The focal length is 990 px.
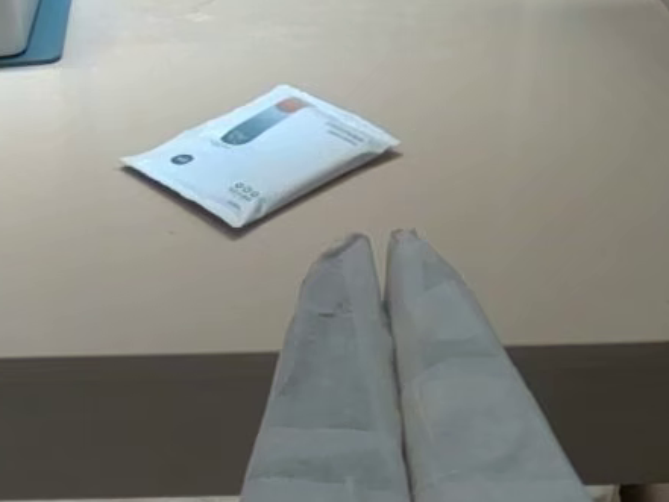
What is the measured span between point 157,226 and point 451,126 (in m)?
0.19

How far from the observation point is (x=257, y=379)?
1.409 feet

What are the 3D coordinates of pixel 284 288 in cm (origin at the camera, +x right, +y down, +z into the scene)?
(-2.4, 1.8, 45.6)

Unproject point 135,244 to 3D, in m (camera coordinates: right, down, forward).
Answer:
(-0.099, -0.002, 0.487)

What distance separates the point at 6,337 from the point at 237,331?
0.10 m

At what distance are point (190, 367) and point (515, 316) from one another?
145 mm

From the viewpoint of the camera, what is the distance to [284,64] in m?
0.66

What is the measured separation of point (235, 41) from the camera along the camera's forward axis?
2.254 ft

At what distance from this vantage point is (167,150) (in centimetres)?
55.2

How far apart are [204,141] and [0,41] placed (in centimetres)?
18.6

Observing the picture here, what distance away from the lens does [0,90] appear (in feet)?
2.07

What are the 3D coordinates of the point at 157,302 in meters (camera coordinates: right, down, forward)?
(-0.082, 0.024, 0.448)

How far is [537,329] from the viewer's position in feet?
1.42

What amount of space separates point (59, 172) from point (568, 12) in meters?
0.39

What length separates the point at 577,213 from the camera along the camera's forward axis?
1.684 ft

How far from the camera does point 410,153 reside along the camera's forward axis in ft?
1.84

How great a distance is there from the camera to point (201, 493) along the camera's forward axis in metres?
0.48
